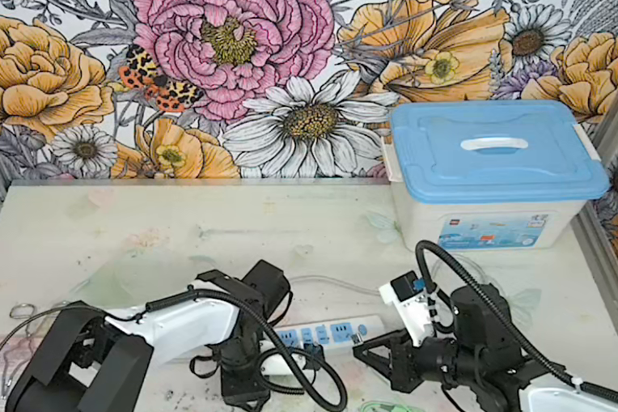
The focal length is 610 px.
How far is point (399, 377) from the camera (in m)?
0.782
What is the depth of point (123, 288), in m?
1.079
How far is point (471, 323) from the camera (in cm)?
72.6
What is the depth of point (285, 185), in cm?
128.4
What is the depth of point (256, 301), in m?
0.740
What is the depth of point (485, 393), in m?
0.688
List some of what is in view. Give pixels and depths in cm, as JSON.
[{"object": "blue lidded storage box", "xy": [463, 175], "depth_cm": 101.6}]
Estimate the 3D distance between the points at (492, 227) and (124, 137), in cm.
70.4
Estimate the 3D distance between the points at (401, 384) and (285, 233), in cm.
44.4
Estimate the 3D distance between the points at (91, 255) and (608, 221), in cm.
99.9
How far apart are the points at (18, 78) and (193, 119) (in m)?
0.318
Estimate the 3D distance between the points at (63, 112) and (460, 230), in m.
0.758
